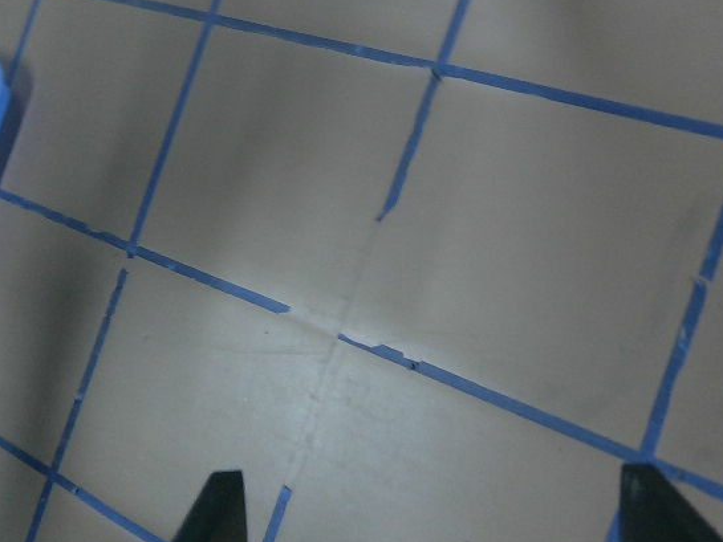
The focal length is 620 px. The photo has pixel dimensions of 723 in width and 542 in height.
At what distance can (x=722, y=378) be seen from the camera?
416 mm

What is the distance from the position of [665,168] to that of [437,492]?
0.979ft

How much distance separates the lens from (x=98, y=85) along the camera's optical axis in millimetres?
651

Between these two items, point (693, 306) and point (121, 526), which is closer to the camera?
point (693, 306)

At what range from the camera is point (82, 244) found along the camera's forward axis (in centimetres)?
63.7

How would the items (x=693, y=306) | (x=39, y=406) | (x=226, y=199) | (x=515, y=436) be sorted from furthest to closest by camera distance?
(x=39, y=406) > (x=226, y=199) > (x=515, y=436) > (x=693, y=306)

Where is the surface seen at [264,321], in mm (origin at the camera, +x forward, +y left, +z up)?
(551, 86, -45)

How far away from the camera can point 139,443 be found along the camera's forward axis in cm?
58.7

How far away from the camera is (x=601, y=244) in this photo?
0.453 m

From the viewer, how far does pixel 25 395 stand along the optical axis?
2.116 feet

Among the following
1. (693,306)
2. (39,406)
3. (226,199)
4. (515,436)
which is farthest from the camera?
(39,406)

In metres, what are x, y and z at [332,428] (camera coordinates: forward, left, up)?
(0.518, 0.024, -0.131)

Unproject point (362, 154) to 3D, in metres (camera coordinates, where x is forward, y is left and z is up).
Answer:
(0.532, -0.001, 0.101)

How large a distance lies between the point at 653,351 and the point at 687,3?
0.853 ft

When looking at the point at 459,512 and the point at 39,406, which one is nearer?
the point at 459,512

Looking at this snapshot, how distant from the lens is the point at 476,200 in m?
0.491

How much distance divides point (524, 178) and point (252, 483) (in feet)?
1.129

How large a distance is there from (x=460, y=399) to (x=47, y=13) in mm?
611

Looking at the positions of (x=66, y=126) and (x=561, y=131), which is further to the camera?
(x=66, y=126)

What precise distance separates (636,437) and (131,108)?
0.550m

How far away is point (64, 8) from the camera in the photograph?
681mm

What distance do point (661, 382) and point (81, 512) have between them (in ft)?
1.747

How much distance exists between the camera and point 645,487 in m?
0.131
